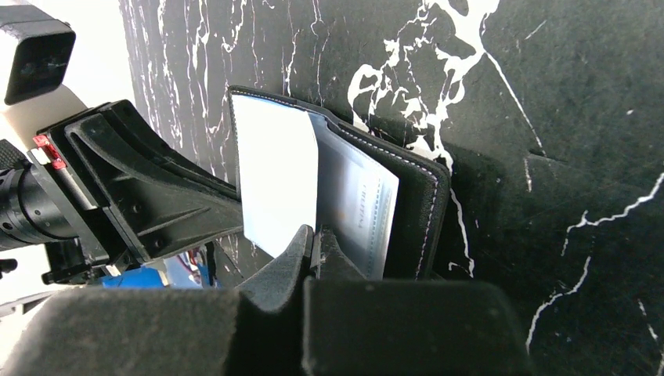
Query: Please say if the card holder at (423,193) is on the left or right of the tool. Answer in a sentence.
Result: Pretty sure it's right.
